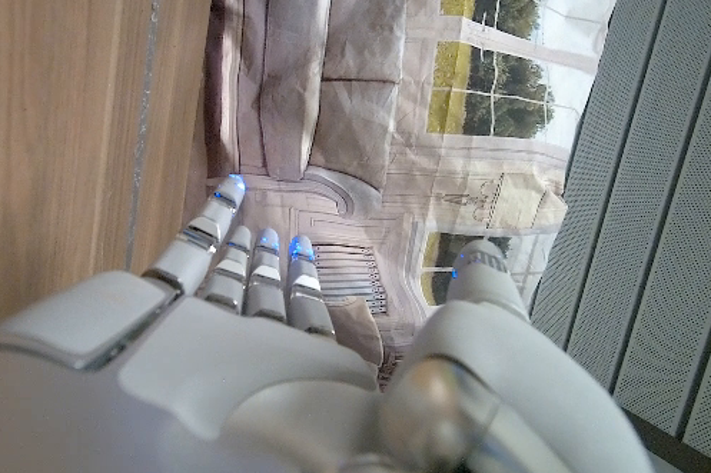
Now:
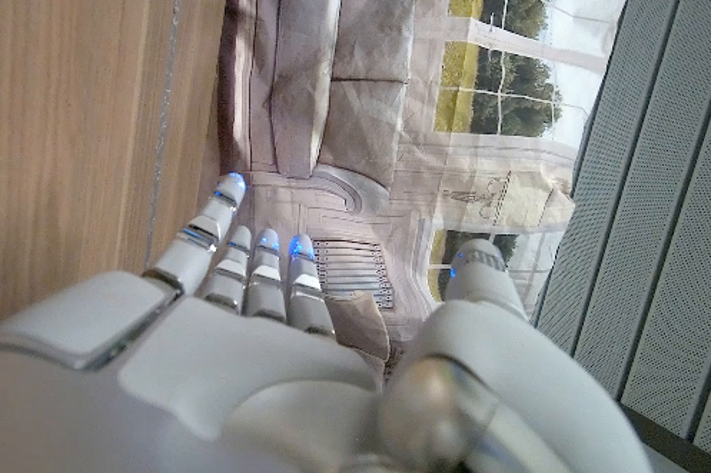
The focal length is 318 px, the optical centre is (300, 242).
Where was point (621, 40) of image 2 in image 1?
[610, 43]
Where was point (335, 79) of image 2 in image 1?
[326, 79]
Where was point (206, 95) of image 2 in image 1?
[192, 95]
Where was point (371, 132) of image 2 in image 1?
[363, 133]
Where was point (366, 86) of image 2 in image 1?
[358, 86]
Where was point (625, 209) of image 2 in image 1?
[614, 212]
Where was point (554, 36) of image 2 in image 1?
[546, 36]
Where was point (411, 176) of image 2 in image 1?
[403, 178]
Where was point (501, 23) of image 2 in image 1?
[493, 23]
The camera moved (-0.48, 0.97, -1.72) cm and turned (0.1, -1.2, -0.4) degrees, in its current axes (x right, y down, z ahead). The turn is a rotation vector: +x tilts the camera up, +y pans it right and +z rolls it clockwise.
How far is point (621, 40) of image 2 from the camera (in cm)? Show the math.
In image 1: (610, 43)
Lens distortion: small, but non-square pixels can throw off triangulation
Depth ~ 121.4 cm
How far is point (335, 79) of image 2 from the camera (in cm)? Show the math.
In image 1: (326, 79)
Lens distortion: small, but non-square pixels can throw off triangulation
Depth ~ 62.7 cm
